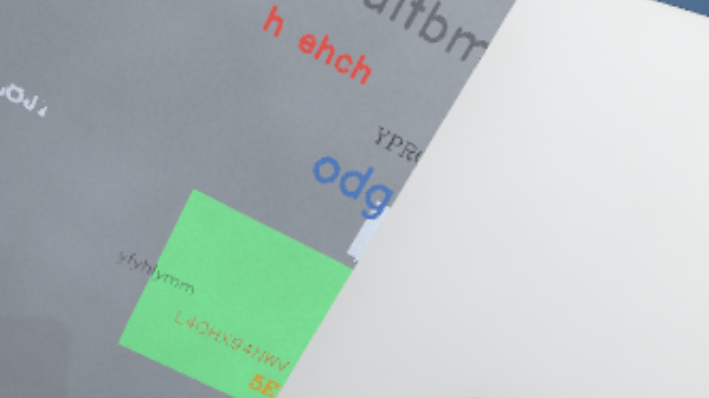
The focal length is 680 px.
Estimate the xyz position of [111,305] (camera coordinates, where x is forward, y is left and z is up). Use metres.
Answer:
(0.138, 0.052, -0.023)

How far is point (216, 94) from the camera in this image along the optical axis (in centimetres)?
12.8

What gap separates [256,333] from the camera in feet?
0.466

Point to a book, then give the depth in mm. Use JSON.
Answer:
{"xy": [67, 194], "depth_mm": 131}

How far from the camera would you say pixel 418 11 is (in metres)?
0.128

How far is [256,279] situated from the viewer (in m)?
0.139

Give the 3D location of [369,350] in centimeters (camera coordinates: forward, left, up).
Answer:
(15.5, -0.3, -3.5)

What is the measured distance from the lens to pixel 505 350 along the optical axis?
0.518 ft

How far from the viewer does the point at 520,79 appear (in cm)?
14.2

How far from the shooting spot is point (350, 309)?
15.2 cm

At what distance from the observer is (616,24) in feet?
0.462
